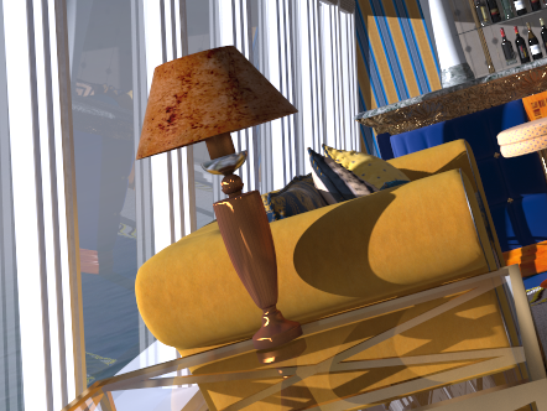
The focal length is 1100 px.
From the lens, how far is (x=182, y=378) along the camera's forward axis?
65.2 inches

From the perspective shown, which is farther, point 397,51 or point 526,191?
point 397,51

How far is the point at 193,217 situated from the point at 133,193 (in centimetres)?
1813

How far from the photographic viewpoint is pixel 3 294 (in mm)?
21406

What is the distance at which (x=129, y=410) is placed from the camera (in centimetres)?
328

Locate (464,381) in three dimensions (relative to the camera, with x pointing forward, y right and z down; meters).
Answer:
(3.16, 0.55, 0.51)

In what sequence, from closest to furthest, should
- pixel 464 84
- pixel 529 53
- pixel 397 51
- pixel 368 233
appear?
1. pixel 368 233
2. pixel 464 84
3. pixel 529 53
4. pixel 397 51

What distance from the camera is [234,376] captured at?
1.84 meters

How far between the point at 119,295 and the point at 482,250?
20.3m

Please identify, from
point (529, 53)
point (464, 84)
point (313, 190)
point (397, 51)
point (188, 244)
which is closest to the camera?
point (188, 244)

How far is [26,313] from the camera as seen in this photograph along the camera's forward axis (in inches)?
83.9

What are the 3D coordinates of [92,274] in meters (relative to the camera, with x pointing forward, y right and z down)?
(22.42, -3.59, 1.35)

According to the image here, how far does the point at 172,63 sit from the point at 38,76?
0.86 meters

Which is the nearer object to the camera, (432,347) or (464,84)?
(432,347)

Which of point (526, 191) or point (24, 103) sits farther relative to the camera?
point (526, 191)

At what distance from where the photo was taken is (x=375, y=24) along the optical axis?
1224cm

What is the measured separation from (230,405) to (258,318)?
756mm

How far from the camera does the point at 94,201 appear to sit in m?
22.5

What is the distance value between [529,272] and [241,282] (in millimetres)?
2958

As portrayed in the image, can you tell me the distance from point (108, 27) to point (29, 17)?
65.5ft

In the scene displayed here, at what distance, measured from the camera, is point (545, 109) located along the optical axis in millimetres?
5597

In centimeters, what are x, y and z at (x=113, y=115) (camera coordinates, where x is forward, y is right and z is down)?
(2288, -329, -186)

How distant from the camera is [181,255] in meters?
3.18
